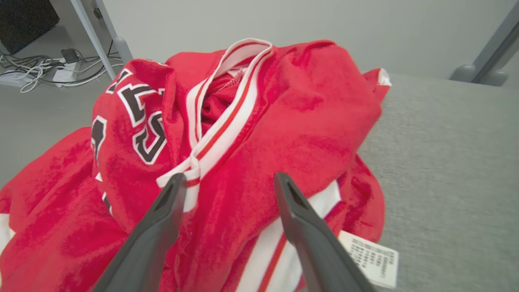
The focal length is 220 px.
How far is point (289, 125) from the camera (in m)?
0.134
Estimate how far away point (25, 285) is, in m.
0.131
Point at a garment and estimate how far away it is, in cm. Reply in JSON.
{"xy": [236, 114], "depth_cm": 15.1}
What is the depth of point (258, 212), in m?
0.105
